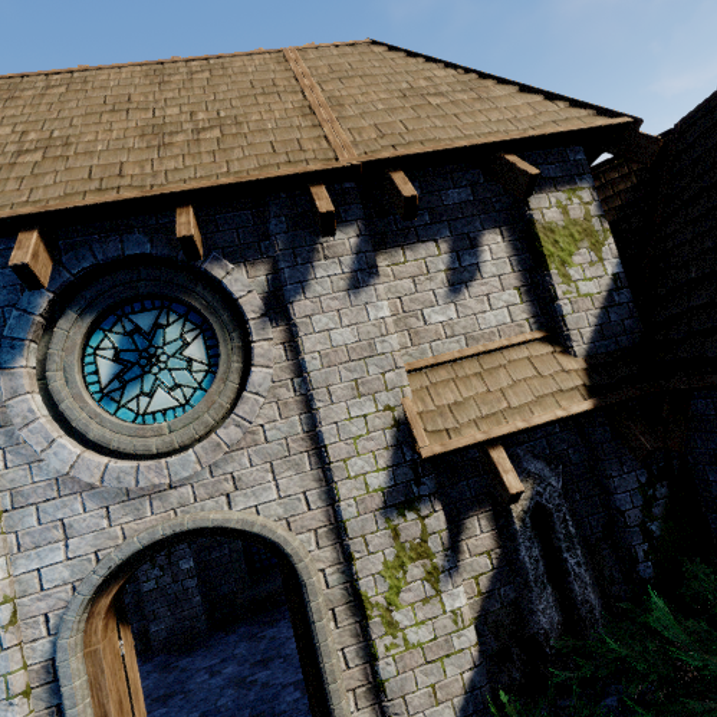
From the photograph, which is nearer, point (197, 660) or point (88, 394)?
point (88, 394)

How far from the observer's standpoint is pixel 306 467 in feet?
15.3

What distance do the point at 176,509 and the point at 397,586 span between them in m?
2.23

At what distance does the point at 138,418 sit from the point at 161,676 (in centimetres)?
591

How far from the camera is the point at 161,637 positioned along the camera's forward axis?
910cm

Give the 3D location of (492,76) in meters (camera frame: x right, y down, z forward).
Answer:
(1.83, -3.83, 6.06)

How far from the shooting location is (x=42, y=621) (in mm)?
4241

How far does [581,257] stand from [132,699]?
258 inches

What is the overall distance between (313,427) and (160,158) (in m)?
3.25

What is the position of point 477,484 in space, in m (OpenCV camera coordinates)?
(1.30, 1.36, 4.91)

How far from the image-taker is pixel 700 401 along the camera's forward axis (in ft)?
15.7

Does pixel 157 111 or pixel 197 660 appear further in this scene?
pixel 197 660

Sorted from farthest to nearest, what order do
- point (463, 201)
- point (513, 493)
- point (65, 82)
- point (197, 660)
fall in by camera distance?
point (197, 660)
point (65, 82)
point (463, 201)
point (513, 493)

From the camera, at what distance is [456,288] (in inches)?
205

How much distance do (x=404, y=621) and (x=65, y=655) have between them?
293 cm

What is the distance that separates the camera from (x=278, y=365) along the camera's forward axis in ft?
15.6

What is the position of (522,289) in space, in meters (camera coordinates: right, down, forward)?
(1.94, -0.82, 5.28)

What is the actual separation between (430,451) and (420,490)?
547 millimetres

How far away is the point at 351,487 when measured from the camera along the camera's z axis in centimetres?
456

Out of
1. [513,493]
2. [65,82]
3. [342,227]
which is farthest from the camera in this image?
[65,82]

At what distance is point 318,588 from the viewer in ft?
14.5

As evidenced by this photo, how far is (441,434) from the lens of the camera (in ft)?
14.8

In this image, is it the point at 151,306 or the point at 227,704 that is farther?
the point at 227,704
